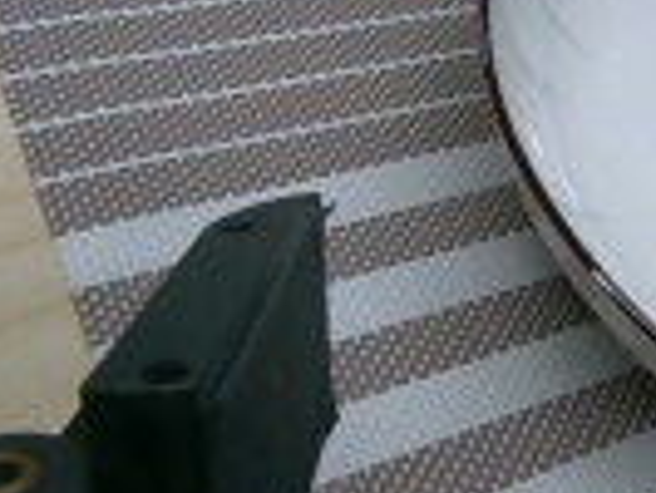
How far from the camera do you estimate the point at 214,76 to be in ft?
0.71

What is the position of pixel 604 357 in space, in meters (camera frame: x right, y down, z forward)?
(0.050, 0.020, 0.189)

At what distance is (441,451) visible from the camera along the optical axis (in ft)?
0.57

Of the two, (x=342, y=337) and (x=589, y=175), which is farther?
(x=589, y=175)

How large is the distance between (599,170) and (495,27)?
0.04 metres

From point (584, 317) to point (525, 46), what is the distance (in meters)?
0.06

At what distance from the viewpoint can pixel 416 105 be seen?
220mm

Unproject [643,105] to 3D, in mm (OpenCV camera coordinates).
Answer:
(70, -31, 229)

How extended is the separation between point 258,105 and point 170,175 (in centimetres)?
2.5

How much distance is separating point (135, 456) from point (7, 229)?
4.93 inches

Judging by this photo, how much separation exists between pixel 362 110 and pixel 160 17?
1.79 inches

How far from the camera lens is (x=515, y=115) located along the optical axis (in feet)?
0.62

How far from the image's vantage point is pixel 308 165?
0.21 metres

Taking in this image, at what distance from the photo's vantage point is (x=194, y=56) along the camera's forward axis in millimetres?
219

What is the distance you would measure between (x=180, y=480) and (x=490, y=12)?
0.461ft

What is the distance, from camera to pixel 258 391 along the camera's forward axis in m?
0.08

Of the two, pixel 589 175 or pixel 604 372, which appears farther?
pixel 589 175

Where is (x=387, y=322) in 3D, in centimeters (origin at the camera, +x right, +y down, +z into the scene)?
(1.1, 1.3, 18.8)

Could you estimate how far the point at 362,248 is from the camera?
196mm

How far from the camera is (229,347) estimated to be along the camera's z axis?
0.08m
